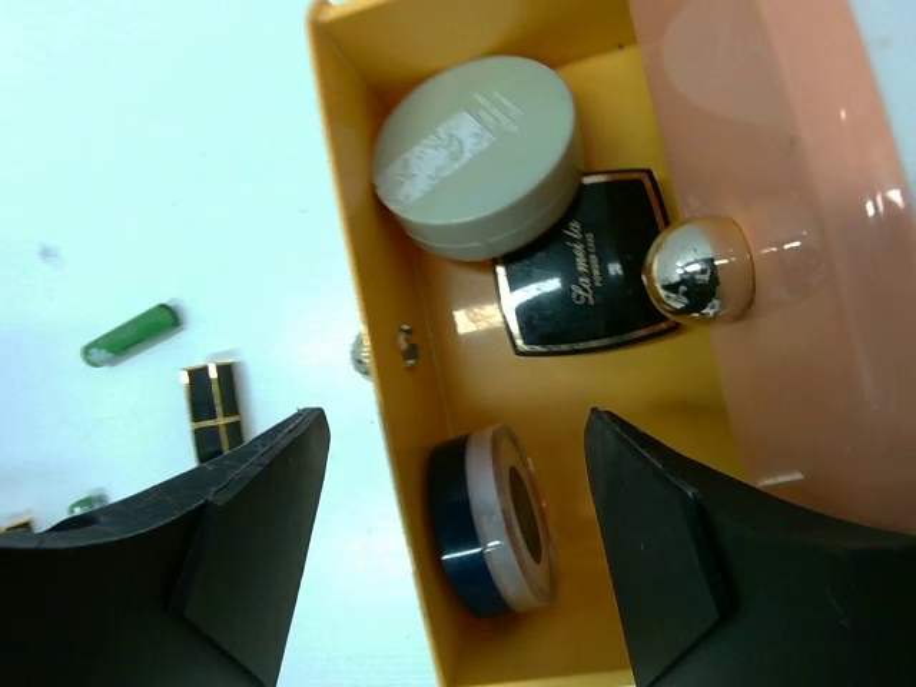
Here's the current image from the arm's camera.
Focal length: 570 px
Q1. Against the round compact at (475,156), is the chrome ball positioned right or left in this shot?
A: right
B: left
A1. A

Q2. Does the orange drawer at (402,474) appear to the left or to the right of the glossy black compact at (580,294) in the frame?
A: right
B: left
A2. B

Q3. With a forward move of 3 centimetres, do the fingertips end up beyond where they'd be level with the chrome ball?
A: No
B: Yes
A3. B

